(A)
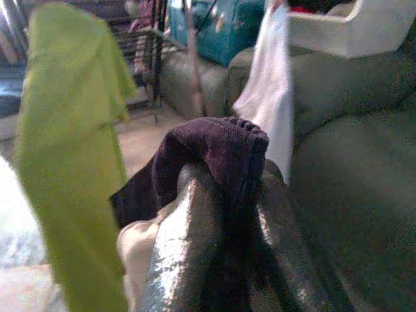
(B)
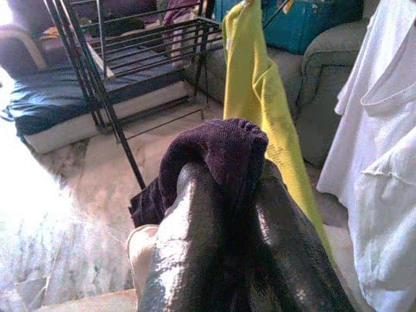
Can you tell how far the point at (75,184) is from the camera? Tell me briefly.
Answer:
Close to 1110 millimetres.
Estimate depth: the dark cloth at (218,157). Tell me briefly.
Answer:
The dark cloth at (218,157) sits about 67 millimetres away.
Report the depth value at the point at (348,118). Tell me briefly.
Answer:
It's 708 millimetres away.
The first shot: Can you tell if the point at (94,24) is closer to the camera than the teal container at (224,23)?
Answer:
yes
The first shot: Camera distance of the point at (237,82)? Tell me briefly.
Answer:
Looks like 984 millimetres.
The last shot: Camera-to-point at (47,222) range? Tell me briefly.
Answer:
It's roughly 983 millimetres from the lens.
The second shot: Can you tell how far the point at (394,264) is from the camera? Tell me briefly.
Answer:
About 524 millimetres.
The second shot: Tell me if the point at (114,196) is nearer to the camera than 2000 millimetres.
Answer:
yes
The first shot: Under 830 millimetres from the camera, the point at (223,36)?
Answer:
no
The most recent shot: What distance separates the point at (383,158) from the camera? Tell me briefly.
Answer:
Somewhere near 505 millimetres.
